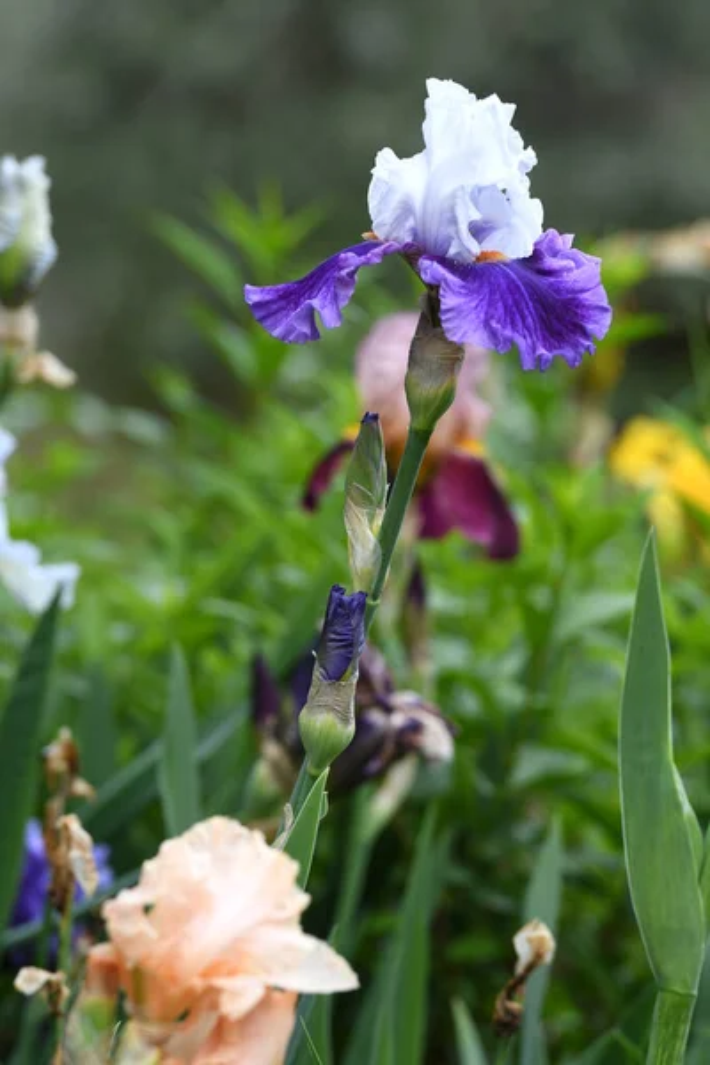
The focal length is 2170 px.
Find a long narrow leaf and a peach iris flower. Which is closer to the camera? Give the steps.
Long narrow leaf: at (659, 799), depth ≈ 81.0 cm
Peach iris flower: at (215, 948), depth ≈ 70.2 cm
Compare the depths: 70.2 < 81.0
Closer to the camera: peach iris flower
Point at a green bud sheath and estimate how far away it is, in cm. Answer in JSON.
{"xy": [366, 503], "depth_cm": 78.5}
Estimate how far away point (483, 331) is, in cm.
75.6
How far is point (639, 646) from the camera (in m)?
0.821
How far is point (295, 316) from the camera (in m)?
0.790
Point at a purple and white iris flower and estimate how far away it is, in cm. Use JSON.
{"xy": [462, 242], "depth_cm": 78.6}
